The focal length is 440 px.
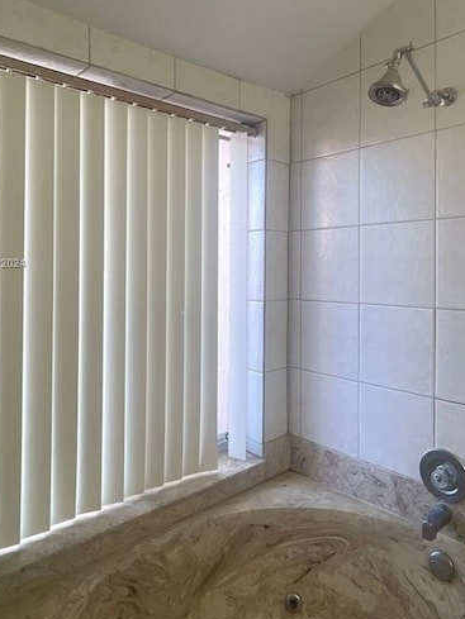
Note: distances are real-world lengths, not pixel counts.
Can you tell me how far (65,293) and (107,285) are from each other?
0.13 meters

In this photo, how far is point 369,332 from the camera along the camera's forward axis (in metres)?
1.45

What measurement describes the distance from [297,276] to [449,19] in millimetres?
968

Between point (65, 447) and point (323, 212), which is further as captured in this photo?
point (323, 212)

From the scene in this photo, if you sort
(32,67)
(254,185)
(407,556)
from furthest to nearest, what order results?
(254,185) > (407,556) > (32,67)

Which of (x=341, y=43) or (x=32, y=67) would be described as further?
(x=341, y=43)

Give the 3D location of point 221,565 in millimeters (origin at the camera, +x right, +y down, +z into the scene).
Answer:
(-26, 790, 1492)

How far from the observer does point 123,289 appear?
139 centimetres

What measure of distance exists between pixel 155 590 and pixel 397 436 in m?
0.83

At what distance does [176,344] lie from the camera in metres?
1.54

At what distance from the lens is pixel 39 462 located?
4.20 feet

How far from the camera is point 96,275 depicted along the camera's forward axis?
1327 millimetres

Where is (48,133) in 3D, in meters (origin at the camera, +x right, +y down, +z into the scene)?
(-0.49, -0.49, 1.20)

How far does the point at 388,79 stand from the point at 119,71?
30.1 inches

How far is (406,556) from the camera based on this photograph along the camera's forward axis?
1.38 meters

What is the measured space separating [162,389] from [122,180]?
686mm

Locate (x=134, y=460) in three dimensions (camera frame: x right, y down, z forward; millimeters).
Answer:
(-296, 460, 1475)

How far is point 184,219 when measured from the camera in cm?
152

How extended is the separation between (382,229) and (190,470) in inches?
41.2

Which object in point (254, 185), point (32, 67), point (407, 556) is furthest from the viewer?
point (254, 185)

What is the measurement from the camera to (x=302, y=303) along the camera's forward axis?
1.70 metres

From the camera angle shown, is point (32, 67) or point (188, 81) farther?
point (188, 81)

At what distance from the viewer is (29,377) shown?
1250 mm
